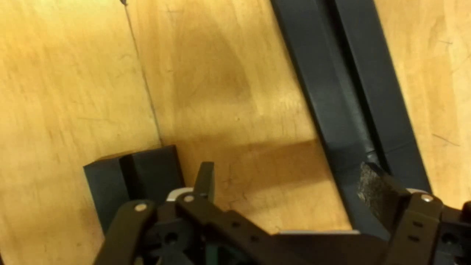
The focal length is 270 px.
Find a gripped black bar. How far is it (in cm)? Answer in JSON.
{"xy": [328, 63], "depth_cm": 19.8}
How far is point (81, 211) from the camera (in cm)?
20.7
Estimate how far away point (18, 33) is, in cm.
18.8
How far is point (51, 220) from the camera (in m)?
0.207
